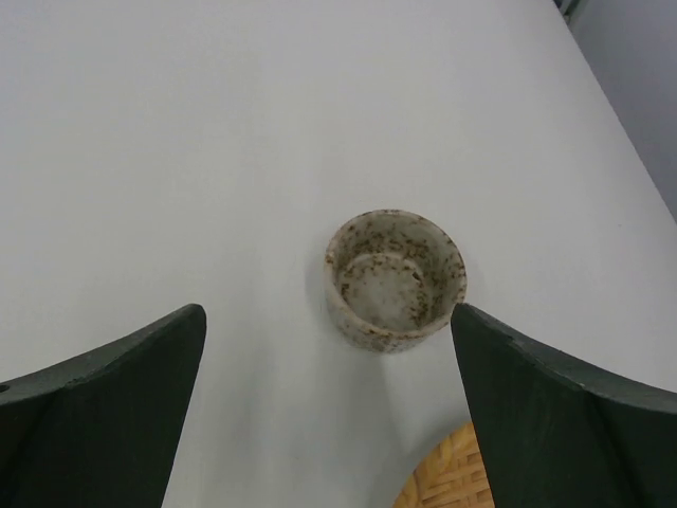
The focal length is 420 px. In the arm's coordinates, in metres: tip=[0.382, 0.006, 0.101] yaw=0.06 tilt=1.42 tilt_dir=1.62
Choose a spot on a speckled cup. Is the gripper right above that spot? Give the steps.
Speckled cup: pixel (394, 280)
Spot straight below the gripper: (318, 375)
Gap right in the picture ~ 0.043 m
Gap up in the picture ~ 0.054 m
Picture right, in the arm's axes = (cos(yaw), sin(yaw)) = (cos(0.06), sin(0.06)) = (0.998, 0.060)
Picture up, in the arm's axes = (-sin(yaw), cos(yaw)) = (-0.060, 0.998)
Move = gap right * picture right + gap up * picture up = 0.043 * (0.998, 0.060) + 0.054 * (-0.060, 0.998) = (0.040, 0.056) m
Goal = tip + move = (0.382, 0.006) + (0.040, 0.056) = (0.422, 0.062) m
Distance to move = sqrt(0.040**2 + 0.056**2) = 0.069 m
Lined up (within 0.02 m)? 0.069 >= 0.02, so no
